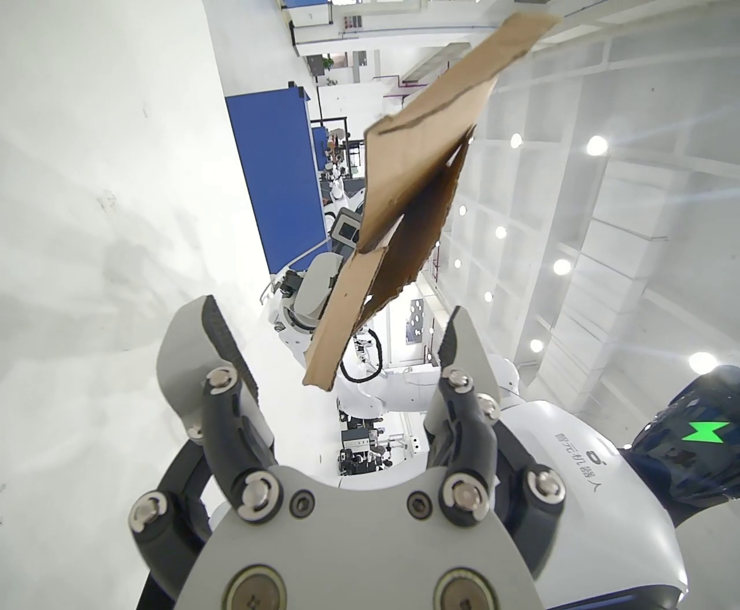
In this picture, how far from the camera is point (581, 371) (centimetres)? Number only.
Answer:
518.1
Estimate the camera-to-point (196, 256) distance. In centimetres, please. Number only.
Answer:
37.6
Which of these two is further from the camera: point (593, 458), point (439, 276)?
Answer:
point (439, 276)
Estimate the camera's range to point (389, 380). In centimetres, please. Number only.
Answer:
57.0
